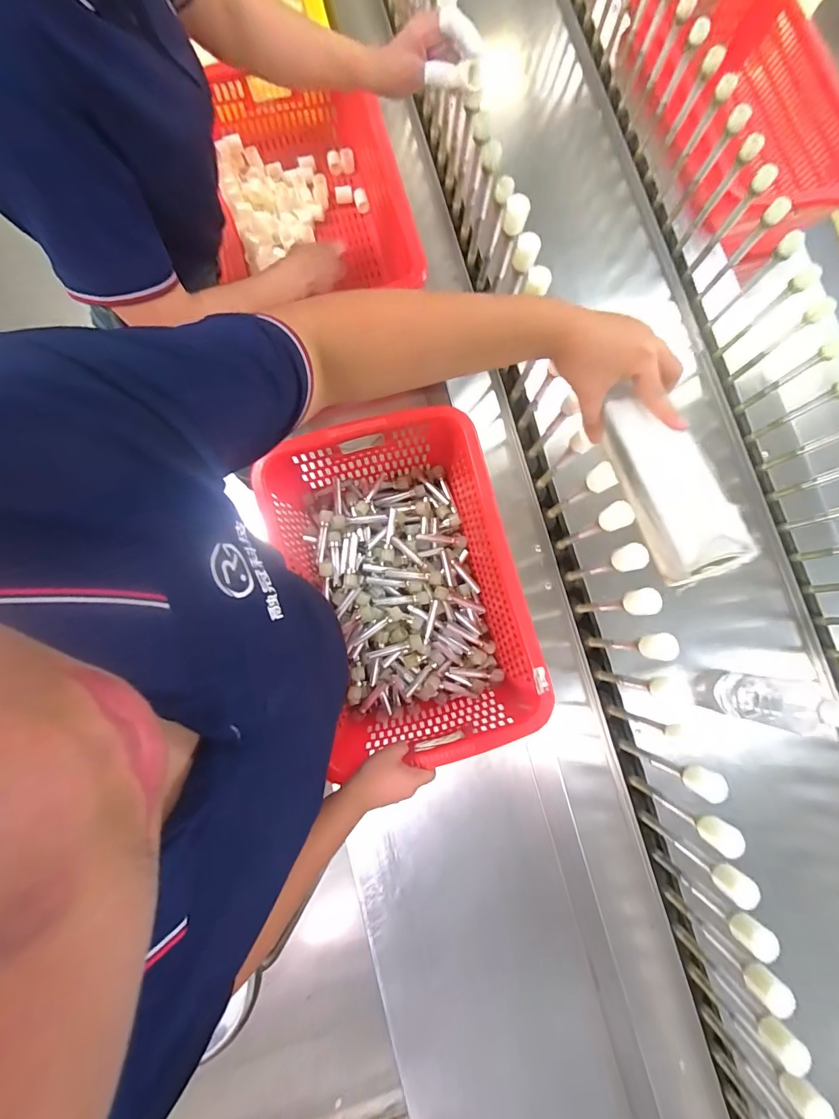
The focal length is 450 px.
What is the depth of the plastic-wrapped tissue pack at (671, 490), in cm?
42.4
